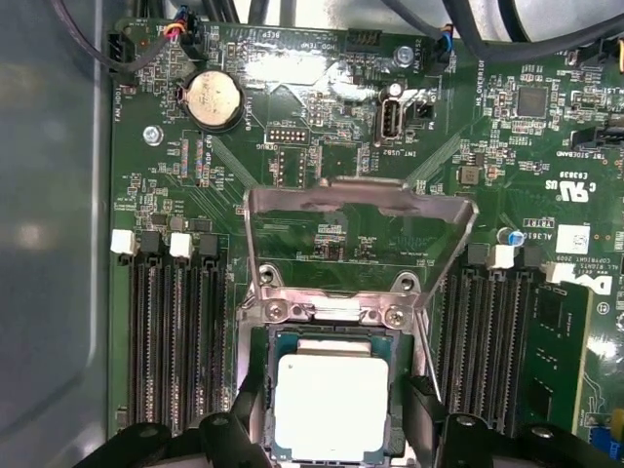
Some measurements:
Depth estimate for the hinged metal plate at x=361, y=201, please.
Looks like 15.4 centimeters.

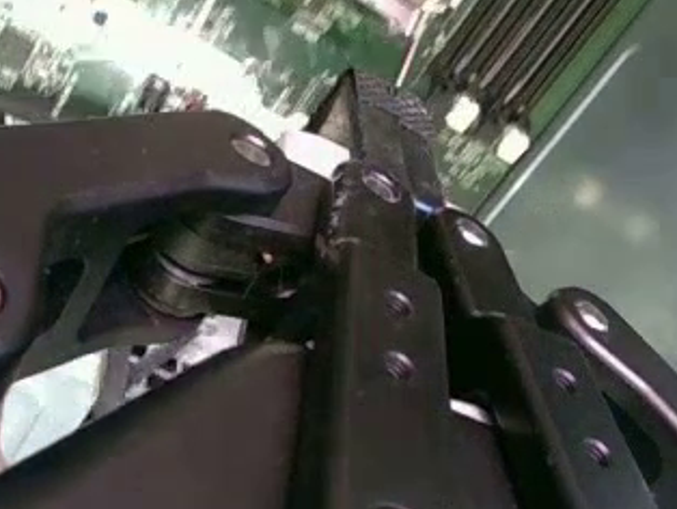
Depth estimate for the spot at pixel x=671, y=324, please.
Looks like 20.6 centimeters.

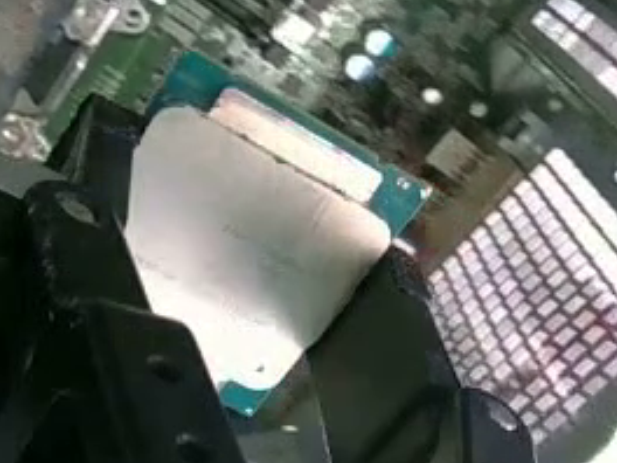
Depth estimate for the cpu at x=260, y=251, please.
Looks like 14.8 centimeters.

